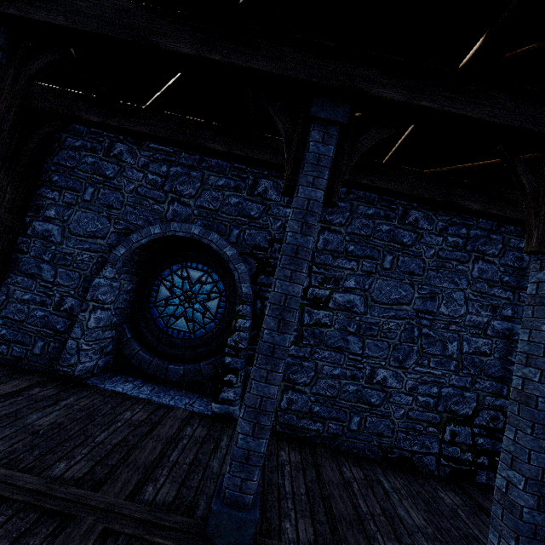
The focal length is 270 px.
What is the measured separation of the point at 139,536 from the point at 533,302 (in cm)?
533

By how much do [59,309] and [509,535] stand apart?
8.28 m

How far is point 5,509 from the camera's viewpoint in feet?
9.18

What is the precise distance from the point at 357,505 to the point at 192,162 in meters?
7.26

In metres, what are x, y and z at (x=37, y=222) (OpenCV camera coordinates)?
(-5.40, -1.14, 6.25)

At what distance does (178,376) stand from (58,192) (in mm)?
5183

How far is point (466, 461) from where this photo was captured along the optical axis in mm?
5711

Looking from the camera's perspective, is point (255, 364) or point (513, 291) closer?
point (255, 364)

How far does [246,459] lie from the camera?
3.11m

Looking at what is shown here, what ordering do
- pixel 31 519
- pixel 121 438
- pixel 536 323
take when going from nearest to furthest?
pixel 31 519 < pixel 536 323 < pixel 121 438

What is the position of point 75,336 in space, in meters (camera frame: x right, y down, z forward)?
(-4.15, 1.35, 5.73)

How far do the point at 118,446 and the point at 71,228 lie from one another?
477 centimetres

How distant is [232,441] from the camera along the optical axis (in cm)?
505

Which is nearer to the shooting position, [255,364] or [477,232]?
[255,364]

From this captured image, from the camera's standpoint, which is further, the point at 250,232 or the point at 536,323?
the point at 250,232

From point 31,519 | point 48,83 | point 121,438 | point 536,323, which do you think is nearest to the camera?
point 31,519

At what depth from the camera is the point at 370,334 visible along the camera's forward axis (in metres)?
5.98

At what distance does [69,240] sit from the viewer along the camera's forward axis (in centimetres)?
620

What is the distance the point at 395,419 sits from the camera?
5.80 metres

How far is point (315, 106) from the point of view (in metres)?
3.49

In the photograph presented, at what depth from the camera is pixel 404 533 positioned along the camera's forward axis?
3803mm

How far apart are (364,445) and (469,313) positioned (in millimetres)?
3672

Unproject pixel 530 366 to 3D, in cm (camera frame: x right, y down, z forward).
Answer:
(315, 115, 332)
